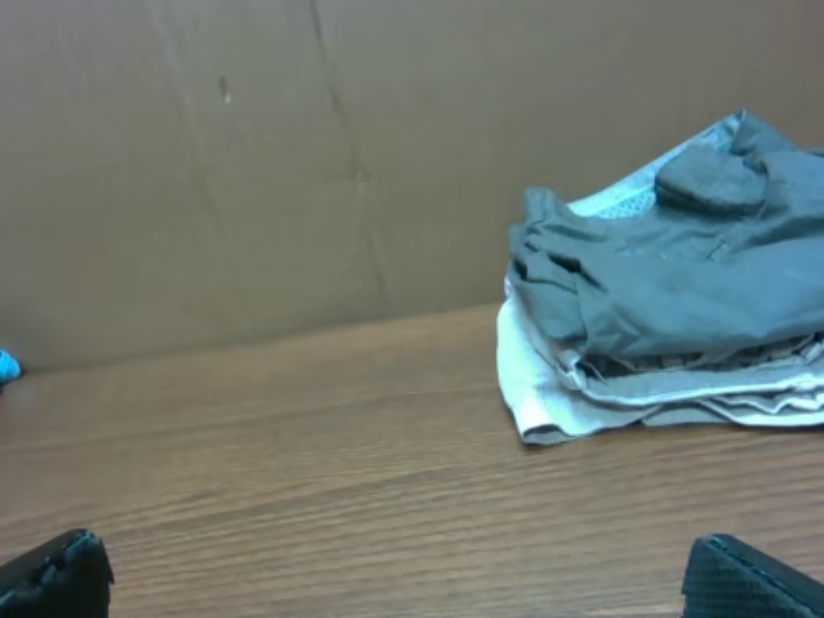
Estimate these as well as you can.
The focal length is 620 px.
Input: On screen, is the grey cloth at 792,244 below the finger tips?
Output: Nope.
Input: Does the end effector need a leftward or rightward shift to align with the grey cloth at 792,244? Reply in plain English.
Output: From what I can see, right.
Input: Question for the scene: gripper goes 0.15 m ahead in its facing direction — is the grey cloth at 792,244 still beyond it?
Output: yep
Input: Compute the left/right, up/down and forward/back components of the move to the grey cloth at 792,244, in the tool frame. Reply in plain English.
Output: You'd move 0.259 m right, 0.039 m down and 0.324 m forward.
